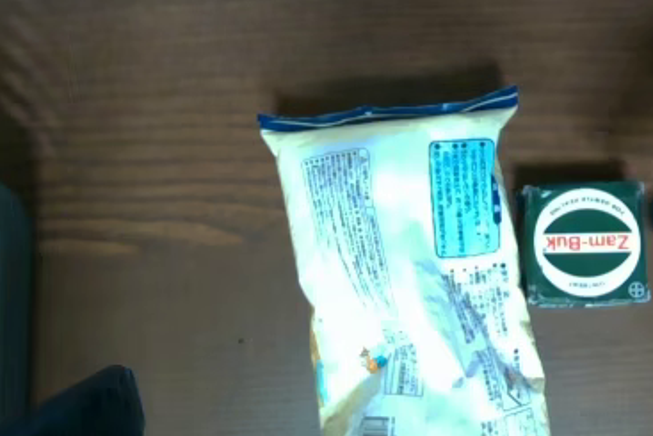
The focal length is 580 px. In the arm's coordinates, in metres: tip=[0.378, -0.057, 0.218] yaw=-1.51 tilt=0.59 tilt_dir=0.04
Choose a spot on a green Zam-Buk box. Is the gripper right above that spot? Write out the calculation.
Green Zam-Buk box: at (584, 234)
Where the gripper would land: (405, 318)
Error right in the image ~ 0.092 m
Error up in the image ~ 0.043 m
Image right, in the arm's axes = (cos(yaw), sin(yaw)) = (cos(-1.51), sin(-1.51)) = (0.061, -0.998)
Image up, in the arm's axes = (-sin(yaw), cos(yaw)) = (0.998, 0.061)
Move = error right * image right + error up * image up = 0.092 * (0.061, -0.998) + 0.043 * (0.998, 0.061) = (0.049, -0.089) m
Goal = tip + move = (0.378, -0.057) + (0.049, -0.089) = (0.427, -0.146) m
Distance to move = sqrt(0.049**2 + (-0.089)**2) = 0.102 m
Lined up (within 0.02 m)? 0.102 >= 0.02, so no
